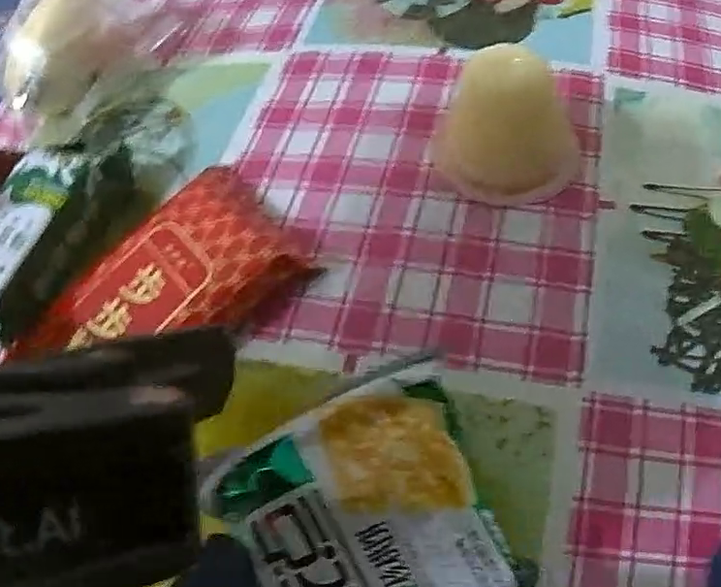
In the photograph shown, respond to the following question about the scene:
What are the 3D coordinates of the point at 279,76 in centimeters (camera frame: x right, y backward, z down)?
(-3.4, -22.4, -8.6)

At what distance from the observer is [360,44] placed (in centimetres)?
22.4

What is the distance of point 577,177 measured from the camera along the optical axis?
0.178m

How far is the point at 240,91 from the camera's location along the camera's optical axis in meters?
0.224

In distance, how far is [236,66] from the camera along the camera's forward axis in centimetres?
23.3

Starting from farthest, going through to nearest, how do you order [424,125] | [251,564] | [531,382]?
[424,125] → [531,382] → [251,564]

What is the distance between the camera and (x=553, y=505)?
0.130 m

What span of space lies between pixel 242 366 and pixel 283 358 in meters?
0.012

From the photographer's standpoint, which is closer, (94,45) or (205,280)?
(205,280)

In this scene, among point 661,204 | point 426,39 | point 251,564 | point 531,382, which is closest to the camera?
point 251,564

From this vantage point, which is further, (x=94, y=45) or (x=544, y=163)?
(x=94, y=45)

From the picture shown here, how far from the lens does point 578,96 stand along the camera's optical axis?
0.636ft

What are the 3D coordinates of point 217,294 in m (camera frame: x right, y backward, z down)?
(-0.040, -0.163, 0.000)

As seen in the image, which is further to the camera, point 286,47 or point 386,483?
point 286,47

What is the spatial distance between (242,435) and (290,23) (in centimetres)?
17.6

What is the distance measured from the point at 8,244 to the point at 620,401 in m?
0.193

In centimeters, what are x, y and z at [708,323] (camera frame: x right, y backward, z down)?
(9.6, -14.6, 0.7)

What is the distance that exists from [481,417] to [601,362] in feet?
0.117

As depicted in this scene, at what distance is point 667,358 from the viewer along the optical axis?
0.143 m

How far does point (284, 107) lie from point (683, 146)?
0.469ft

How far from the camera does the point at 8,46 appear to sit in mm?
214

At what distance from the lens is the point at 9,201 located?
0.602 feet

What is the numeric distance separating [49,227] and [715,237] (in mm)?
210
